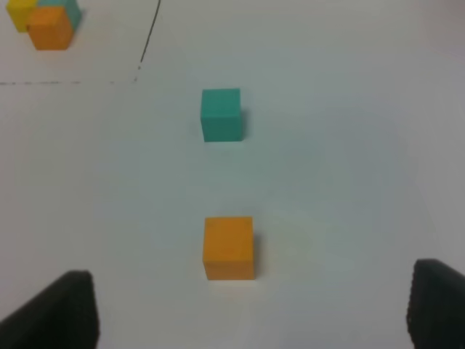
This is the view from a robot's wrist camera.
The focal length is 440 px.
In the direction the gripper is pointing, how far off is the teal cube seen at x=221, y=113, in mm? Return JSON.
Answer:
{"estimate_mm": 334}
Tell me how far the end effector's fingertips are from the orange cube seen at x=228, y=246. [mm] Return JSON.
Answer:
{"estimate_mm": 231}
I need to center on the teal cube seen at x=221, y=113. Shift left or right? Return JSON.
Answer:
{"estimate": "left"}
